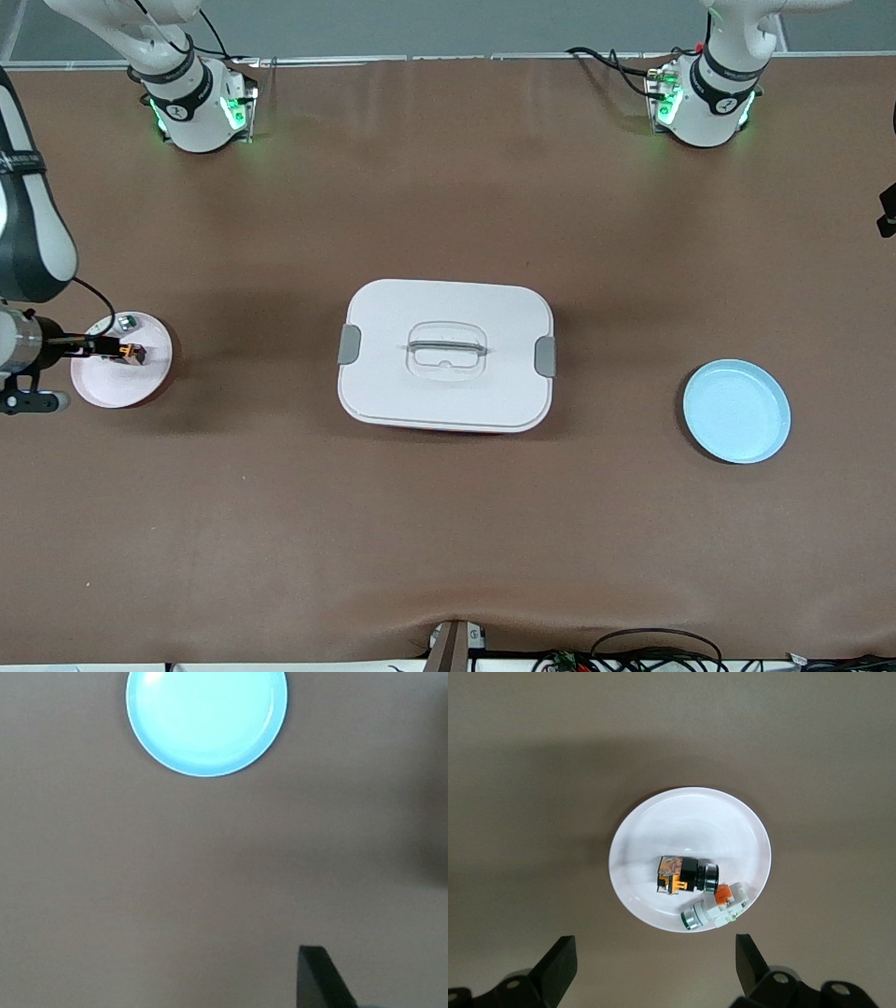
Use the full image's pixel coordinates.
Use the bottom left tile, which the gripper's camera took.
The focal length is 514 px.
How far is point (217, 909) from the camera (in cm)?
64.8
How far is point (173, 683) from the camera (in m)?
0.602
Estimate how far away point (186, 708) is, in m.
0.606
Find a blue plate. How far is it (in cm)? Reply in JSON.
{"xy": [208, 696], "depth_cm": 60.3}
